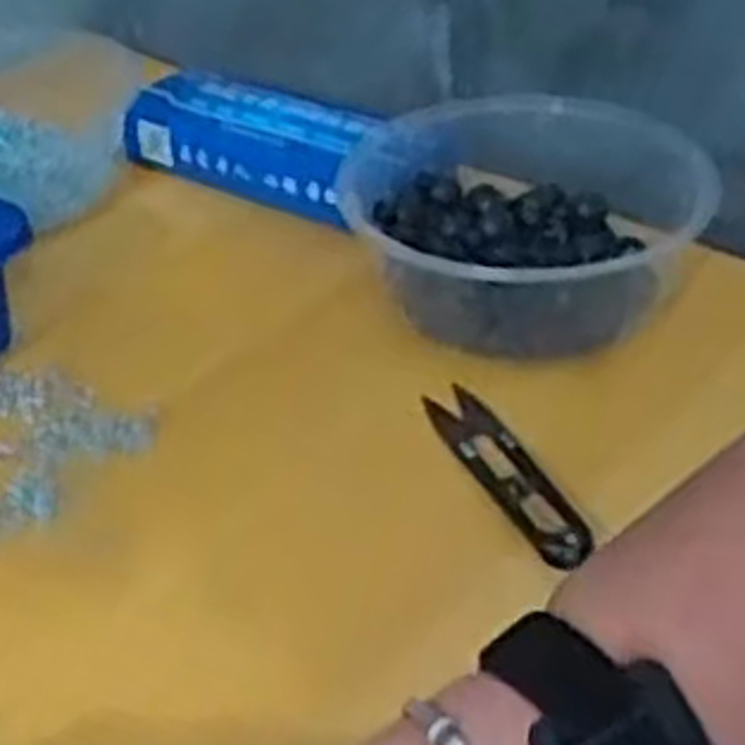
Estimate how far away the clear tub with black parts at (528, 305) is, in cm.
60.4
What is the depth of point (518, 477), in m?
0.509
